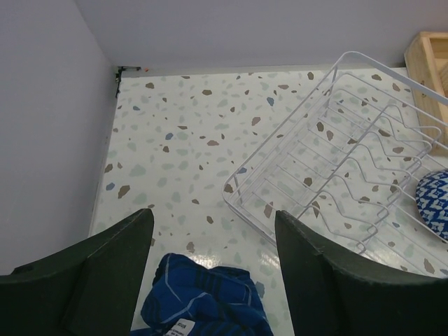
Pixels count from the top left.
> How far does the blue cloth @ 204,297 sit to either side of the jaws? Answer in millimetres. Digits only. Count left as positive.
16
> The blue-and-white bowl @ 434,203: still ahead of the fingertips after they advance 70 millimeters in the direction they face? Answer yes or no.
Yes
> depth from camera for the blue cloth @ 204,297
Answer in millimetres. Digits only.
271
